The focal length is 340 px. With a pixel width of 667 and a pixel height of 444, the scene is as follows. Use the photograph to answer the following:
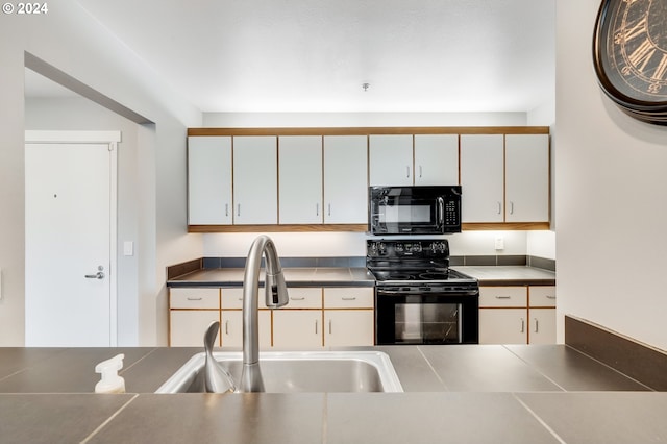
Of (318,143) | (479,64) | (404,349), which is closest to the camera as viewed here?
(404,349)

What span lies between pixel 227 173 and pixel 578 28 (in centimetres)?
272

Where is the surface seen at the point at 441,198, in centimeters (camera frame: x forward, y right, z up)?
(301, 95, 21)

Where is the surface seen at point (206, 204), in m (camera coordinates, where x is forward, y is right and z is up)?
(3.11, -1.16, 0.16)

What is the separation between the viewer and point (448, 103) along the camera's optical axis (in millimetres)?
3164

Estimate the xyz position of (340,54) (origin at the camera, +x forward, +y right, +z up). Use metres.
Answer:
(2.23, 0.04, 1.09)

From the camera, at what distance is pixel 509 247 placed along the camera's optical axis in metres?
3.45

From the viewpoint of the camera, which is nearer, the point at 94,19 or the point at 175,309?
the point at 94,19

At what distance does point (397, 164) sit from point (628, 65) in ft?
7.66

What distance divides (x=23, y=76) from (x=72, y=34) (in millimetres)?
411

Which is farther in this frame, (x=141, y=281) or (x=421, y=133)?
(x=421, y=133)

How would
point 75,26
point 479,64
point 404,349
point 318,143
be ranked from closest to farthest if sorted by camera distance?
1. point 404,349
2. point 75,26
3. point 479,64
4. point 318,143

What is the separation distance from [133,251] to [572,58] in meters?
3.04

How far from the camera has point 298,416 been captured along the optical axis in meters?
0.45

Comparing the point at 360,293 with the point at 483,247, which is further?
the point at 483,247

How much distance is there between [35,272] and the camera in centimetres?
288

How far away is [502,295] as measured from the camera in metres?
2.79

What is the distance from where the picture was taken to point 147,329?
2598mm

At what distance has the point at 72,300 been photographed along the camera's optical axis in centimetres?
287

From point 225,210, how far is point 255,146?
64cm

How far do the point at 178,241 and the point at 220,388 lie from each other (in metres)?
2.33

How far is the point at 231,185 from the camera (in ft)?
10.2

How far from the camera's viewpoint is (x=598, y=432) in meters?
0.40
